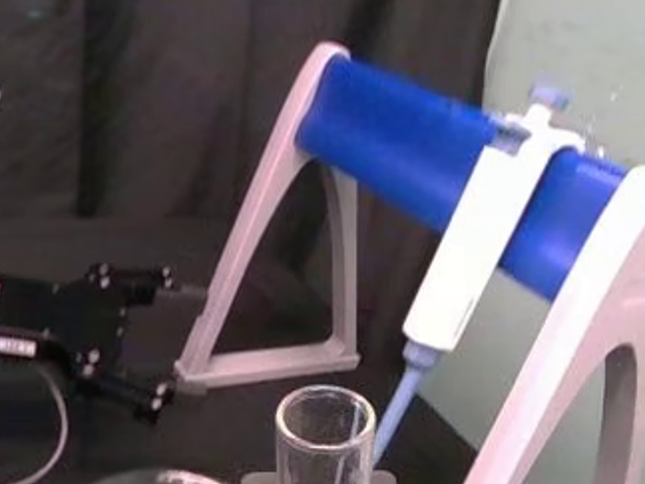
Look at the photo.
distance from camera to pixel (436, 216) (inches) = 17.9
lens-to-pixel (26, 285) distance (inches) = 18.3
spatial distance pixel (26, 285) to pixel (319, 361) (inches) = 12.2
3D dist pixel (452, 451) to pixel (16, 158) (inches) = 22.6
